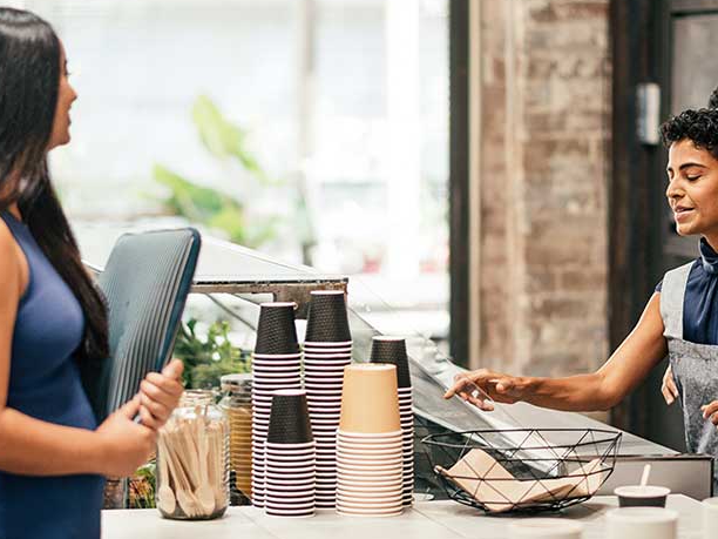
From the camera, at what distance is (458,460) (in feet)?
9.50

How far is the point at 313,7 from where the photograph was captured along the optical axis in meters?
7.00

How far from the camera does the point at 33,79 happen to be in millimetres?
2136

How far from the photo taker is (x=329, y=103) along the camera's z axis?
7.03 meters

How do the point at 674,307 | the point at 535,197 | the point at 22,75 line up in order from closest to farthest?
the point at 22,75, the point at 674,307, the point at 535,197

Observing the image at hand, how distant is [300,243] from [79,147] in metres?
1.04

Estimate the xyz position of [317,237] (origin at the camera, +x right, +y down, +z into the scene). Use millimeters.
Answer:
(-184, -140, 7004)

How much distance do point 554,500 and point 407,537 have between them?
28 cm

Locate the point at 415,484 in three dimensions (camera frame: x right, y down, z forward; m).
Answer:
(0.11, 0.40, 2.93)

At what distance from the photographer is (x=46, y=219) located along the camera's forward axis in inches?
89.6

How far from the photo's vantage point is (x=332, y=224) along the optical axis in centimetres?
702

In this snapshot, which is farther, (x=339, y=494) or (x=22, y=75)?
(x=339, y=494)

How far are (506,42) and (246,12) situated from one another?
1.14 m

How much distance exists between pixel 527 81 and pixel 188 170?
4.94 feet

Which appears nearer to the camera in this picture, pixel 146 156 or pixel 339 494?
pixel 339 494

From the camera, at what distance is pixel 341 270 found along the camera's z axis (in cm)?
699

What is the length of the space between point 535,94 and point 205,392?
160 inches

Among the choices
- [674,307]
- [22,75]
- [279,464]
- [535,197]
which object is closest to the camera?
[22,75]

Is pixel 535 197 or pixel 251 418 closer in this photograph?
pixel 251 418

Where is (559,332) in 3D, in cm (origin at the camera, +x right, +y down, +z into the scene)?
(84, 26, 665)

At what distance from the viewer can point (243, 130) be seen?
273 inches

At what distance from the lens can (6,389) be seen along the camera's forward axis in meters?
2.04

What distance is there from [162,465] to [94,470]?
1.79ft
